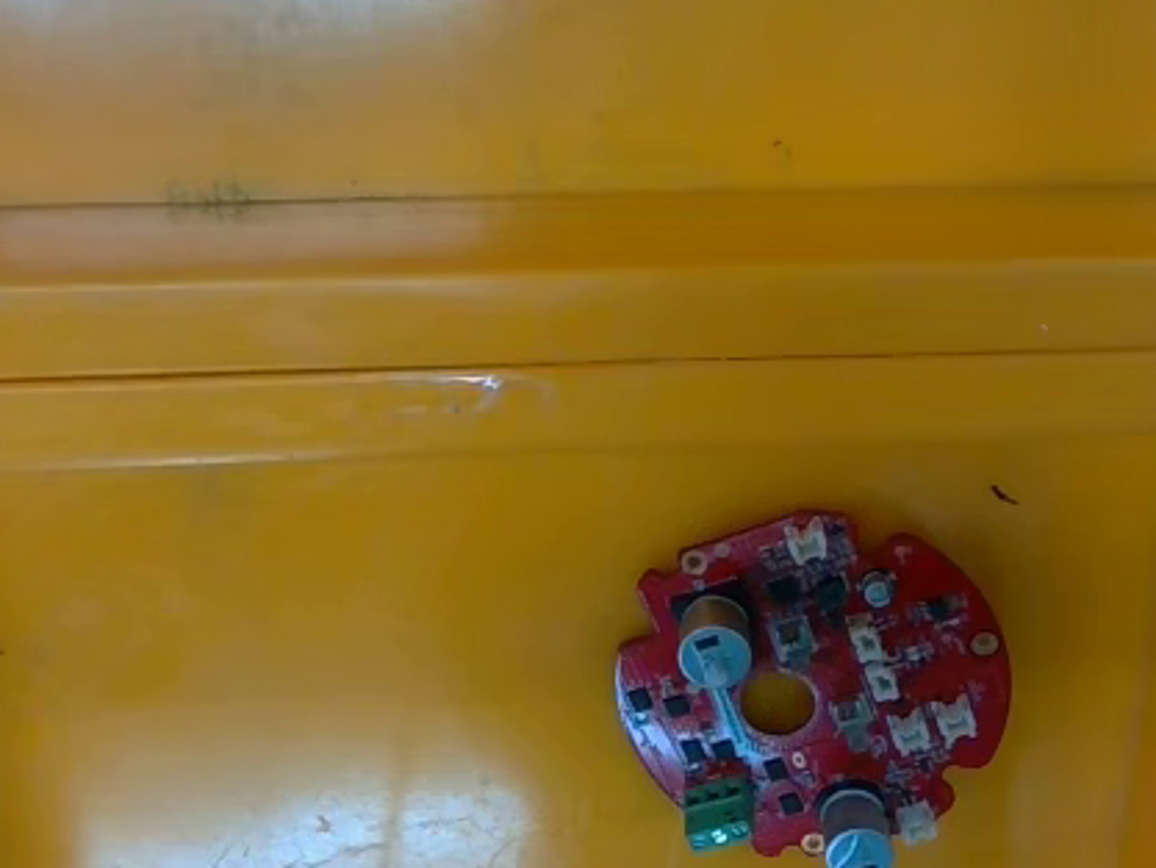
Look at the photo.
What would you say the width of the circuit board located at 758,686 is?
approx. 0.09 meters

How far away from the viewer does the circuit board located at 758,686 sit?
approx. 0.26 meters

